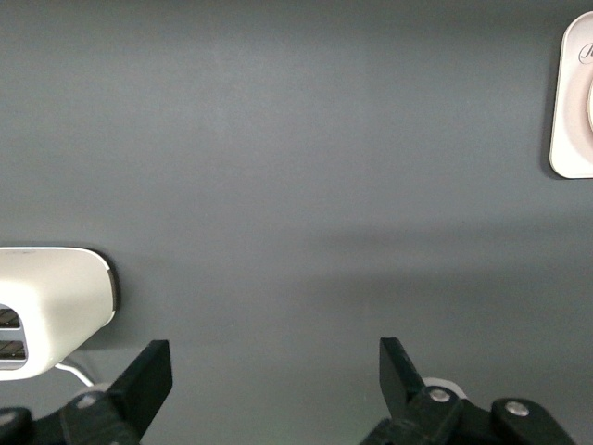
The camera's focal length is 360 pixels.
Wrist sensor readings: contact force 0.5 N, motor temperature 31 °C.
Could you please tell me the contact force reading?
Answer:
It is 0.5 N.
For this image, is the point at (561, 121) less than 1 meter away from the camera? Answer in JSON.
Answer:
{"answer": true}
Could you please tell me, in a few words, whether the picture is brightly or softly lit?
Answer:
Softly lit, with gentle shadows.
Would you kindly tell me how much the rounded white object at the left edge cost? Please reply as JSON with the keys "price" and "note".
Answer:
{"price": null, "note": "The price can't be told from the photo."}
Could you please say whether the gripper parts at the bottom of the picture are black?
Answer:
Yes, they are black.
